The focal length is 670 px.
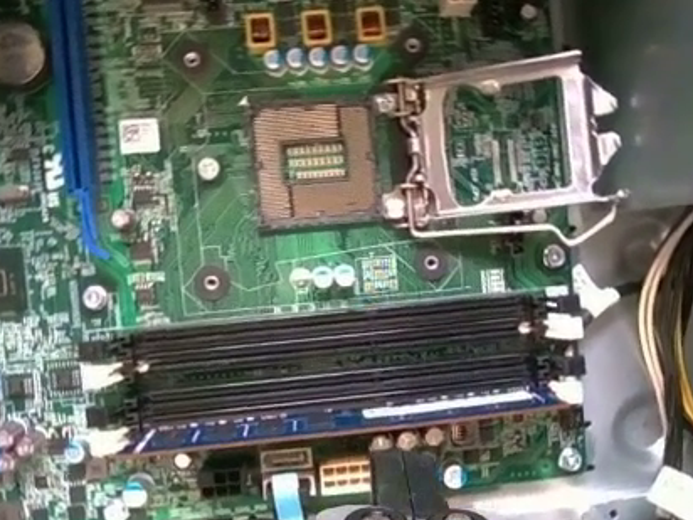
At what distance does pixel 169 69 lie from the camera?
0.732ft

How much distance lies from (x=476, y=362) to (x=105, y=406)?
121 millimetres

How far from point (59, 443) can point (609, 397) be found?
19.5cm

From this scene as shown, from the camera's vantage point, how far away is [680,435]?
232 mm

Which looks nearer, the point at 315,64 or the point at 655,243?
the point at 315,64

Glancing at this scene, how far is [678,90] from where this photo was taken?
0.173m

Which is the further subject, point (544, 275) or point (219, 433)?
point (544, 275)

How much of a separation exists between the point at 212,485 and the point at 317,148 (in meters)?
0.118

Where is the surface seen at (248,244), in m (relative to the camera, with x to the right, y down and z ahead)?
(-0.033, -0.005, 0.225)

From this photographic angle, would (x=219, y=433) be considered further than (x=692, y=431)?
No

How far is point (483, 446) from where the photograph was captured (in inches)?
9.09

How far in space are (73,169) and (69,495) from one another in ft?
0.356

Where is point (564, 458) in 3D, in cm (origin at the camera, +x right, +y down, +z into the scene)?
(7.7, 7.0, 23.2)

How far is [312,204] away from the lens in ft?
0.736

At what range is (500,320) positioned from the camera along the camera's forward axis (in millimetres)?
225

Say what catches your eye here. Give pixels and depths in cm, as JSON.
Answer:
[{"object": "ram", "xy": [340, 426], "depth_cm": 20.4}]

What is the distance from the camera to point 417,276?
0.228m

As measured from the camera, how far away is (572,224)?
0.236 metres
